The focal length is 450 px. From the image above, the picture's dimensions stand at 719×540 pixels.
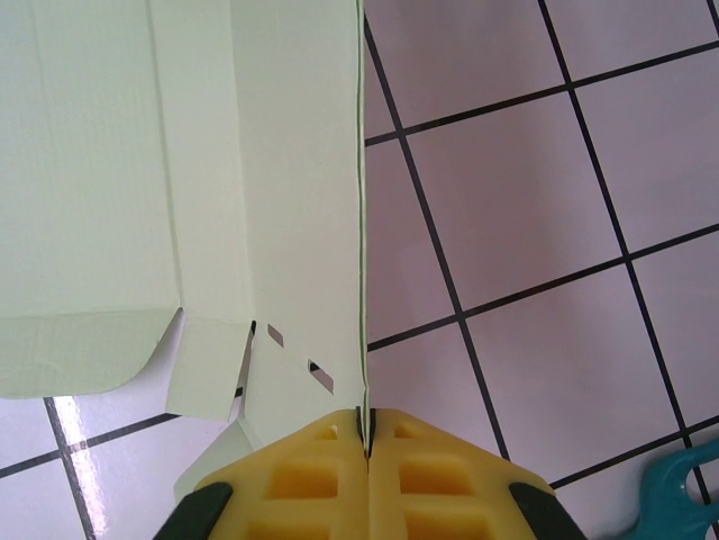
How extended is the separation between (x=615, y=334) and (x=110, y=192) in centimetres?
26.4

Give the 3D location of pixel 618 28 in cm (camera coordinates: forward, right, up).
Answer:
(24.7, 14.6, 13.8)

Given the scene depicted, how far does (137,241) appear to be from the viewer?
0.204 meters

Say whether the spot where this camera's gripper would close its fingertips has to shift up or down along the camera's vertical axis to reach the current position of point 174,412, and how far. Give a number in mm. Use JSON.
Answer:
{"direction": "down", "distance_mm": 31}

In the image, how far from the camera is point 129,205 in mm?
203

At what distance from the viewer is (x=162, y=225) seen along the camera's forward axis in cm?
20.5

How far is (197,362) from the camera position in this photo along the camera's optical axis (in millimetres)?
206

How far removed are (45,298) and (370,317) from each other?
15.1cm

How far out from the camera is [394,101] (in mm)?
231

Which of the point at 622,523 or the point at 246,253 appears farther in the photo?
the point at 622,523

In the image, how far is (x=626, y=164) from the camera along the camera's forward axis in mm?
243

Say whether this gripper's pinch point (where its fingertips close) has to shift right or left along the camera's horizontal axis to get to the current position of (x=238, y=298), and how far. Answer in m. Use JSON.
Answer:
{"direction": "left", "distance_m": 0.059}

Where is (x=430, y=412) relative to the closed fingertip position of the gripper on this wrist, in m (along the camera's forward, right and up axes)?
(0.131, 0.034, -0.035)

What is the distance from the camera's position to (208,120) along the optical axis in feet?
0.667

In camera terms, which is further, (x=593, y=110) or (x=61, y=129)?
(x=593, y=110)

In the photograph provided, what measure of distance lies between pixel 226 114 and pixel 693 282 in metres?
0.262

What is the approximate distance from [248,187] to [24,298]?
115 mm

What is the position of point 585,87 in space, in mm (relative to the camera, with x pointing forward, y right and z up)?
(243, 125, 104)

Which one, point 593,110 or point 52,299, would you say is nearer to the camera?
point 52,299

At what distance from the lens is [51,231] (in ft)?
0.657

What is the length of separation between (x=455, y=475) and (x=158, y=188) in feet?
0.612

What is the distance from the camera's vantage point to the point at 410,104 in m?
0.232

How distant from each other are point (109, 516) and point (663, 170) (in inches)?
13.24

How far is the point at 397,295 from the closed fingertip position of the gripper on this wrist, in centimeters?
13.6

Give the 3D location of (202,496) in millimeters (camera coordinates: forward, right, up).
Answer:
(60, -21, -30)
